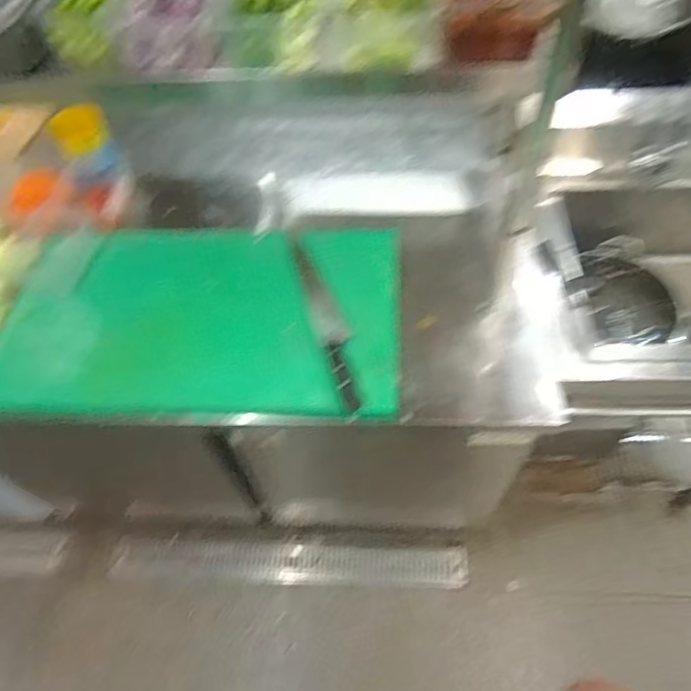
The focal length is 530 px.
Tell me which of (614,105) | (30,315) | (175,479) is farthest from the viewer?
(175,479)

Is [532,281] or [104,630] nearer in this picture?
[532,281]

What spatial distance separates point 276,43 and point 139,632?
4.317 feet

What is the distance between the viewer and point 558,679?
124.2cm

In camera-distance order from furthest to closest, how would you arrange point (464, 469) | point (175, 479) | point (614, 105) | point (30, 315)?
1. point (175, 479)
2. point (464, 469)
3. point (614, 105)
4. point (30, 315)

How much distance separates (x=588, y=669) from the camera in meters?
1.26

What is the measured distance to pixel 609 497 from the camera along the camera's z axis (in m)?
1.43

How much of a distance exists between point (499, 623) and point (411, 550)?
0.28 m

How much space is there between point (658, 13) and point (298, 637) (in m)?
1.72

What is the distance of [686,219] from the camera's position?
4.254 feet

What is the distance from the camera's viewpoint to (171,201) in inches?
45.84

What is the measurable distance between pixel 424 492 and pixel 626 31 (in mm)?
1239

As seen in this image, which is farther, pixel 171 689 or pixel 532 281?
pixel 171 689

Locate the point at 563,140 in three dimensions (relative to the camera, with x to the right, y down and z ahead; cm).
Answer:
(53.4, -50.0, 132.5)

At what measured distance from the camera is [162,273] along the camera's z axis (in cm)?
98.0

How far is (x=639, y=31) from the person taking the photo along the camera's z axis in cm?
127.2

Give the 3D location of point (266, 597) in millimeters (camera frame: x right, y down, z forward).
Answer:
(-205, 658, 1364)

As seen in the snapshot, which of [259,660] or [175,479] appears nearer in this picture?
[259,660]

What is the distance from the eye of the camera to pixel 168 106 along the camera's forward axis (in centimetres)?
122.5

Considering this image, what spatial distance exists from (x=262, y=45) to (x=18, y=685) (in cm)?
190.5

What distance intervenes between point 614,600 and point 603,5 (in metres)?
1.47

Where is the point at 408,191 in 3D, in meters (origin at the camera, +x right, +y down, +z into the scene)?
(0.141, -0.344, 1.212)

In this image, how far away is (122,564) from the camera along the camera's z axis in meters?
1.34
